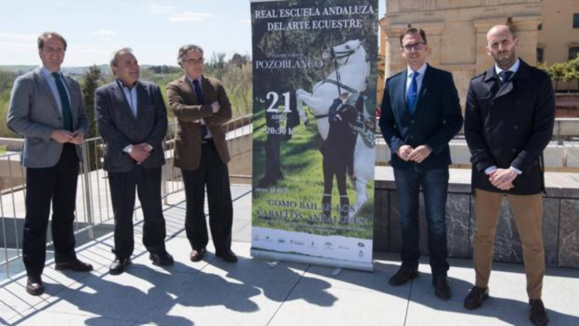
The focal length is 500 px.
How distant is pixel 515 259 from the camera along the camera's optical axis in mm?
4492

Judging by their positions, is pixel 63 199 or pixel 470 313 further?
pixel 63 199

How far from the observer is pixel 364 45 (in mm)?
4055

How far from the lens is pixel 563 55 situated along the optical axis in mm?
48406

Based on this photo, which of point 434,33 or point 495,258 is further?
point 434,33

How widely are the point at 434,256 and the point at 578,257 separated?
1449 millimetres

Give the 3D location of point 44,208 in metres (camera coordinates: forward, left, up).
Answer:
(4.04, 1.98, -0.37)

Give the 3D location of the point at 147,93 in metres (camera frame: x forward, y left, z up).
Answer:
(4.38, 1.25, 0.61)

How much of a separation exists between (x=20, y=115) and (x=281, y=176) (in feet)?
7.14

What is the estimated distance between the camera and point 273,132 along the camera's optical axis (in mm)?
4488

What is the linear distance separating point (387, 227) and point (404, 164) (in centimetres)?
114

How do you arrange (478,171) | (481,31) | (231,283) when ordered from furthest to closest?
(481,31) → (231,283) → (478,171)

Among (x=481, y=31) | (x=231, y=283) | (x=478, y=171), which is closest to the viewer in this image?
(x=478, y=171)

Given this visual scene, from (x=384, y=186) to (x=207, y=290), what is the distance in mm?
1900

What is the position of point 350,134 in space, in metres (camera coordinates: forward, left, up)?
(4.21, -0.52, 0.24)

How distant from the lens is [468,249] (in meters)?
4.62

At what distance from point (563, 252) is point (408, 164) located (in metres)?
1.74

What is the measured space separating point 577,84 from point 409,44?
46.0m

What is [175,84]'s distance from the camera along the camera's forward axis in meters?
4.47

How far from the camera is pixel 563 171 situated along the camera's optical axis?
1284 centimetres

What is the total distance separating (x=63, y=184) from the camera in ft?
13.9

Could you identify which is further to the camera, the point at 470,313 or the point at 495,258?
the point at 495,258

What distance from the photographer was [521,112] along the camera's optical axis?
127 inches
